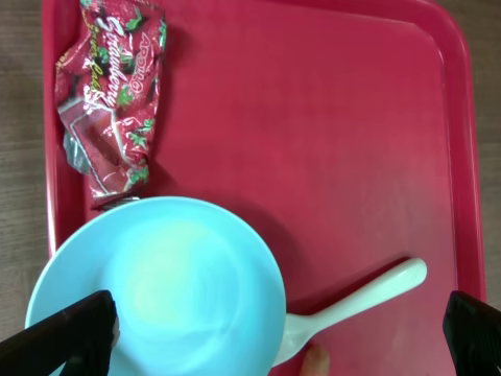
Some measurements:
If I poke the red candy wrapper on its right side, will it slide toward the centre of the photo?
no
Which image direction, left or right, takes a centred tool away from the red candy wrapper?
right
